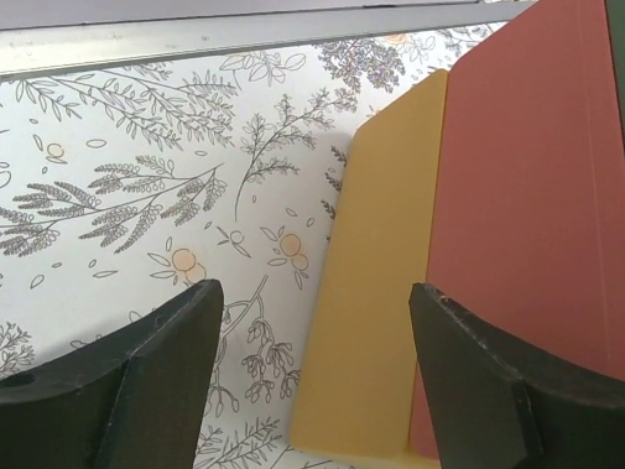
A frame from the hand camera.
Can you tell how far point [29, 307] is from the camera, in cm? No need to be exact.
17 cm
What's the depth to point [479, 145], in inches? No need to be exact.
7 in
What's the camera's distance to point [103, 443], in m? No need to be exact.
0.07 m
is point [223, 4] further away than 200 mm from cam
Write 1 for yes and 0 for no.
1
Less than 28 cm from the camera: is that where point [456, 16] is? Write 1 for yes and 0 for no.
0
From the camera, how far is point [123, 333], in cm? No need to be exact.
10 cm
